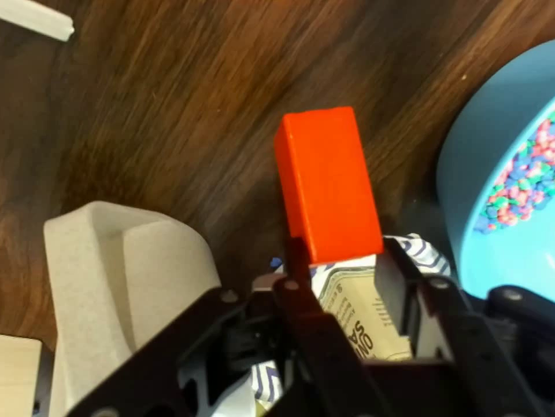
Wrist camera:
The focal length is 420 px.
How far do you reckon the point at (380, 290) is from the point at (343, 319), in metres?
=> Roughly 0.108 metres in a straight line.
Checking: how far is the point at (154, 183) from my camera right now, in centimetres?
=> The camera is 20.9 centimetres from the point at (154, 183).
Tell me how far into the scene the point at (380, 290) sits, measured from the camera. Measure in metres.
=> Approximately 0.166 metres.
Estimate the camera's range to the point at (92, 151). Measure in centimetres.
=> Somewhere near 18.9 centimetres.
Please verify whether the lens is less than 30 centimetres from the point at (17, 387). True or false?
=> True
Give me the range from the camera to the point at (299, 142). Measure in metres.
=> 0.163 metres or so.
